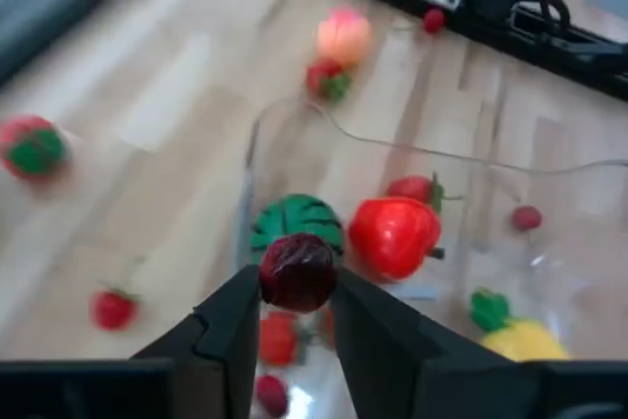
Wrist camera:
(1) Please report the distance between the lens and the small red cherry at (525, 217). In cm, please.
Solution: 31.8 centimeters
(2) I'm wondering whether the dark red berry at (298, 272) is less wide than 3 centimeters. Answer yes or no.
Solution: yes
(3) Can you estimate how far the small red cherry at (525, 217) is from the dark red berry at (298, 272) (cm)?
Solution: 30.7 centimeters
